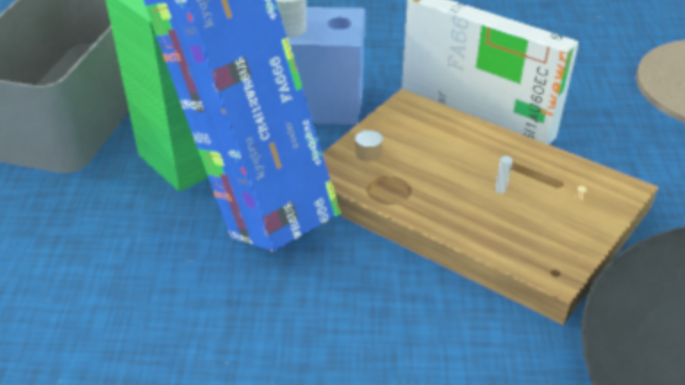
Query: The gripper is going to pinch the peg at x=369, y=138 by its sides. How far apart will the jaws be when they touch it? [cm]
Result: 1.4
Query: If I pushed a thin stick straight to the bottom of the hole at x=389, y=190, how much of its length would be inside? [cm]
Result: 0.4
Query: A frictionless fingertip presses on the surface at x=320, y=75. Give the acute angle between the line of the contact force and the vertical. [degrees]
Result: 90
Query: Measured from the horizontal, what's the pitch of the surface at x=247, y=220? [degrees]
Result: 90
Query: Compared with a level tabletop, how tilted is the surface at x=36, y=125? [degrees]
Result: 90
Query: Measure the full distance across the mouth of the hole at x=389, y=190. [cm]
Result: 2.3
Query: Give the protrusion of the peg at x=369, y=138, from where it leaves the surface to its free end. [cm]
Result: 1.0
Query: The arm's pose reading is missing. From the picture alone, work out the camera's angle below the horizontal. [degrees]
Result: 40
